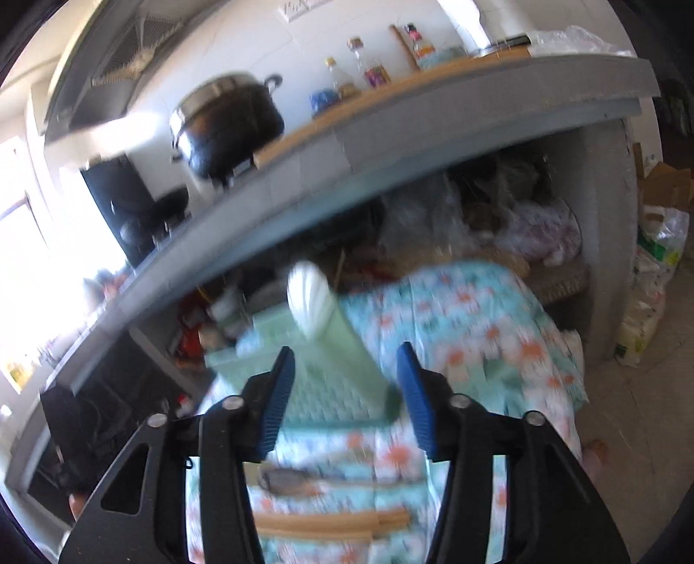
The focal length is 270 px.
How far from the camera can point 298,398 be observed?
26.3 cm

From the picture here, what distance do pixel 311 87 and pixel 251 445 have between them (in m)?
0.930

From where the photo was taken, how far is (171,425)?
0.065 m

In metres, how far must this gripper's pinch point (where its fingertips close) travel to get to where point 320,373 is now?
0.107

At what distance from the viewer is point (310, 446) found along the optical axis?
0.871ft

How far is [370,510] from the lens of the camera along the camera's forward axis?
176 mm

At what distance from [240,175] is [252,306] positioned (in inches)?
16.55

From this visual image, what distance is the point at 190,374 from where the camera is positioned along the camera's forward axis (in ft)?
2.918

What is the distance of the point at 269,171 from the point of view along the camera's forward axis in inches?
12.76

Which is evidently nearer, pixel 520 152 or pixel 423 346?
pixel 423 346

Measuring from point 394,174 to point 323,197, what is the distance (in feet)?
0.352

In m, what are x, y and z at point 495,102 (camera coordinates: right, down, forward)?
(0.178, -0.216, 0.219)

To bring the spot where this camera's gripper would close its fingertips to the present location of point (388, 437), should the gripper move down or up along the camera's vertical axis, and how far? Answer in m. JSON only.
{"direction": "down", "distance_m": 0.116}

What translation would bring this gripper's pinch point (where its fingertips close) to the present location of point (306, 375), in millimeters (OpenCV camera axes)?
(-35, 45, 105)

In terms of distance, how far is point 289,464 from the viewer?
0.843 ft

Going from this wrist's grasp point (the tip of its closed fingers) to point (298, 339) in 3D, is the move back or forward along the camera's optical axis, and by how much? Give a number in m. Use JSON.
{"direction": "forward", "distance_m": 0.078}

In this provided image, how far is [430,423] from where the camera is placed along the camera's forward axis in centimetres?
6.9

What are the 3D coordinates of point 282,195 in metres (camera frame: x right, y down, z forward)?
(-0.083, -0.123, 0.341)

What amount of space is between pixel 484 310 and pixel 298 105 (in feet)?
2.699

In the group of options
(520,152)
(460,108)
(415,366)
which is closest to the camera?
(415,366)

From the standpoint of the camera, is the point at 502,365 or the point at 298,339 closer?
the point at 298,339

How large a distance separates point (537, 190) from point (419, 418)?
0.605 metres

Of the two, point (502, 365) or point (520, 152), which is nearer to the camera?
point (502, 365)

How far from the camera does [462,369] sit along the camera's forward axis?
0.256 metres

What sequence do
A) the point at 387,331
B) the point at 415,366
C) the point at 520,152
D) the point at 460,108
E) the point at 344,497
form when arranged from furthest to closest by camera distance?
the point at 520,152
the point at 387,331
the point at 460,108
the point at 344,497
the point at 415,366

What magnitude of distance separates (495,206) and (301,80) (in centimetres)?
70.5

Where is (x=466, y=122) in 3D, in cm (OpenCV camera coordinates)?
(14.3, -19.1, 24.4)
